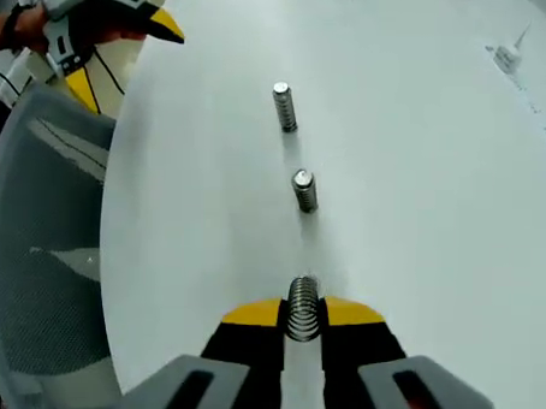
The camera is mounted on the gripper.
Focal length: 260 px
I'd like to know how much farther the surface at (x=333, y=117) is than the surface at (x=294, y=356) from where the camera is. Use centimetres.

6.0 cm farther.

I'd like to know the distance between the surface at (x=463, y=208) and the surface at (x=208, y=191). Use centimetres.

Somewhere around 23.9 cm.

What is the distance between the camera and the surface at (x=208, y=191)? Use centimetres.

Roughly 23.6 cm.

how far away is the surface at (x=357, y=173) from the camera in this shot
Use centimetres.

The surface at (x=357, y=173) sits about 21.3 cm away.

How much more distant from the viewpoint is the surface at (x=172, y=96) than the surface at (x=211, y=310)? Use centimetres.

The gap is 9.4 cm.

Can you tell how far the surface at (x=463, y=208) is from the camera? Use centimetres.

It's 18.1 cm away.

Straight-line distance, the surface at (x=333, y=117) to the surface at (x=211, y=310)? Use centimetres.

That's roughly 21.5 cm.

